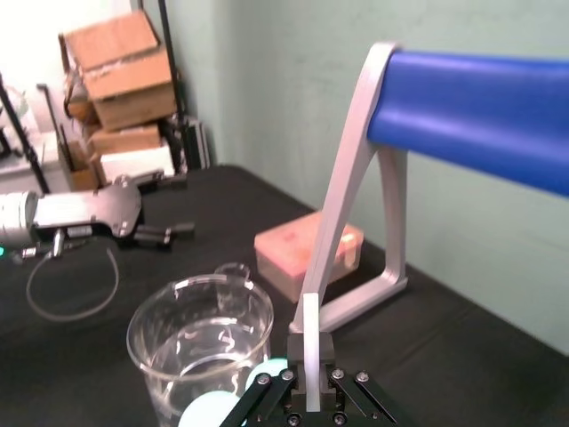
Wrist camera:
Question: Figure out the depth difference between the surface at (247, 234) and the closer surface at (202, 401)
A. 23.8 cm
B. 60.2 cm
C. 37.8 cm
D. 14.9 cm
Answer: C

Question: I'd like the distance from the camera to the surface at (452, 246).
A. 72.6 cm
B. 109.0 cm
Answer: A

Question: Which is at less depth: the surface at (251, 159) or the surface at (449, 152)?
A. the surface at (251, 159)
B. the surface at (449, 152)
Answer: B

Question: Does the surface at (338, 345) fall at a range of less than 18 cm from the camera?
A. No
B. Yes
Answer: A

Question: What's the depth to the surface at (464, 146)?
A. 15.0 cm
B. 9.9 cm
C. 22.6 cm
Answer: C

Question: How distant is the surface at (449, 152) from the surface at (251, 159)?
A. 120.0 cm
B. 222.7 cm
Answer: A

Question: Tell me how far it is between the surface at (338, 345) and the surface at (464, 146).
A. 35.4 cm
B. 84.8 cm
C. 22.9 cm
D. 54.8 cm
Answer: C

Question: Estimate the true distance between the surface at (452, 246) and the surface at (202, 401).
A. 108.6 cm
B. 67.3 cm
Answer: B

